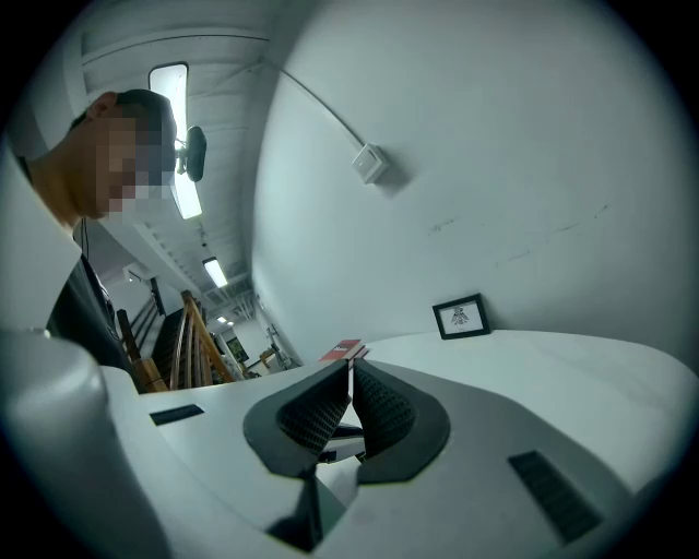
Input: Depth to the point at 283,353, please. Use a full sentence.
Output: The point at 283,353 lies at roughly 381.1 centimetres from the camera.
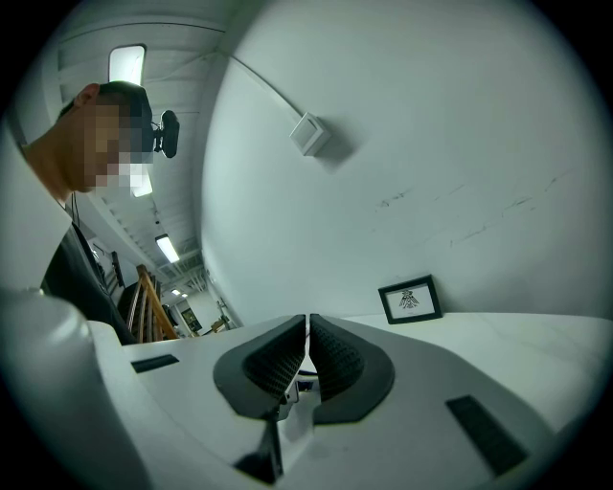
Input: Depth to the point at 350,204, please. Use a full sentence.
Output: The point at 350,204 lies at roughly 37.8 centimetres from the camera.
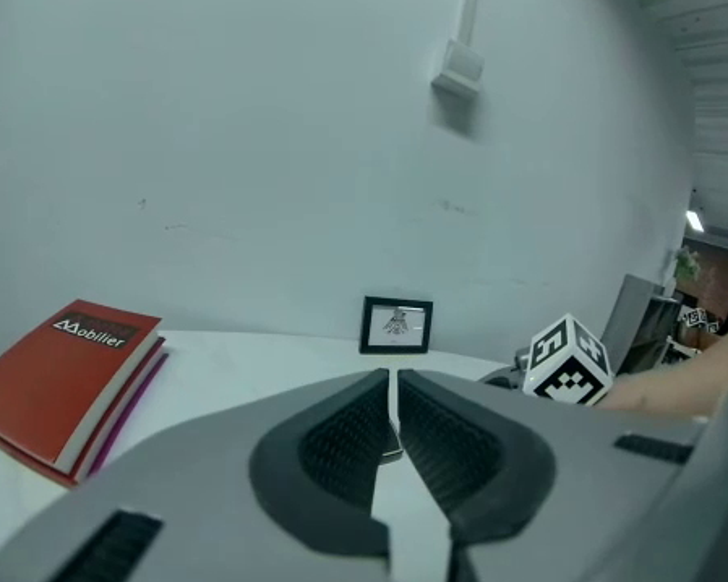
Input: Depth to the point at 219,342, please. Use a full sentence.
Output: The point at 219,342 lies at roughly 41.8 centimetres from the camera.
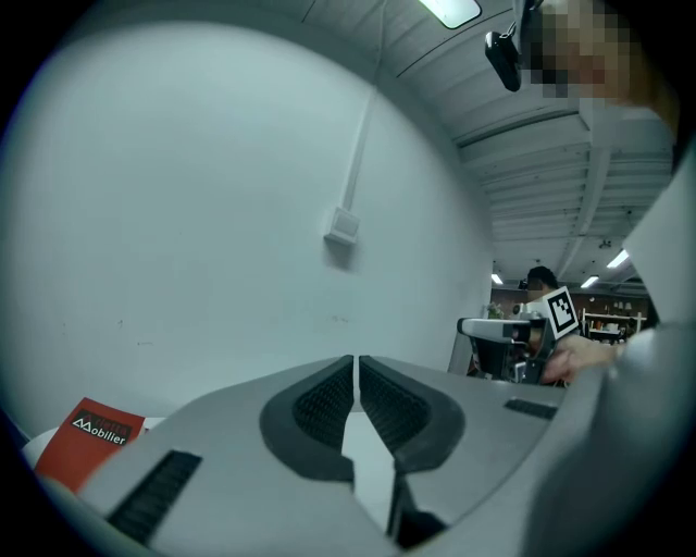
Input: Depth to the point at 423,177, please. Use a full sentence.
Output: The point at 423,177 lies at roughly 73.3 centimetres from the camera.
